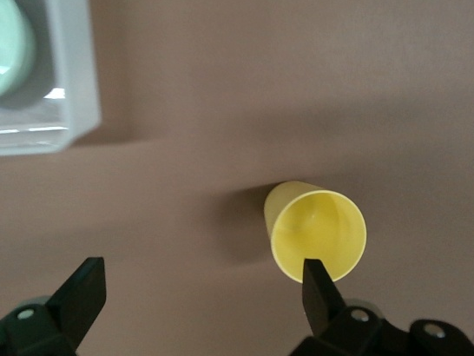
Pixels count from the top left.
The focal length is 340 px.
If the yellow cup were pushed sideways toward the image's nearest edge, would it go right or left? right
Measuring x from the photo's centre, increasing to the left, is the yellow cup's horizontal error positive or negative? negative
